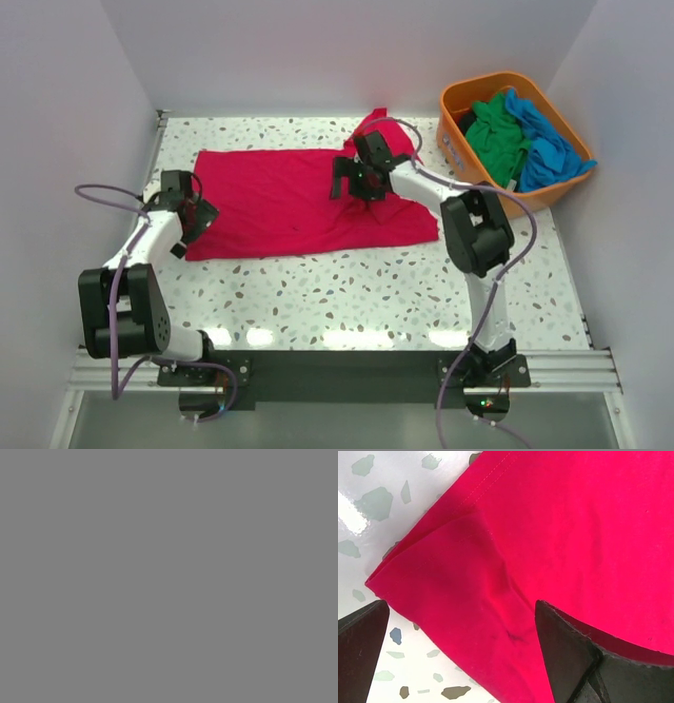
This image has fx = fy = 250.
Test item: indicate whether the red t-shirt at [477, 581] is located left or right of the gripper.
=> right
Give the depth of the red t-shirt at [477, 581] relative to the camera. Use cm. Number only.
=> 20.0
